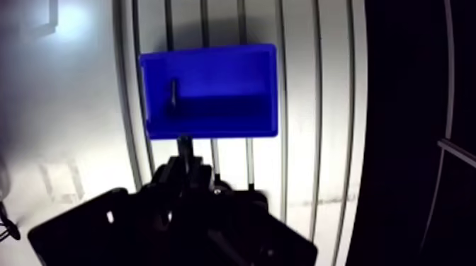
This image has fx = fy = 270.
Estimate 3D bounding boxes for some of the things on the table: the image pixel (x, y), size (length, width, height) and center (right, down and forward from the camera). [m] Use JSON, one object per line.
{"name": "blue plastic bin", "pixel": [231, 91], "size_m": [0.161, 0.101, 0.070], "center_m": [-0.038, -0.052, 0.327]}

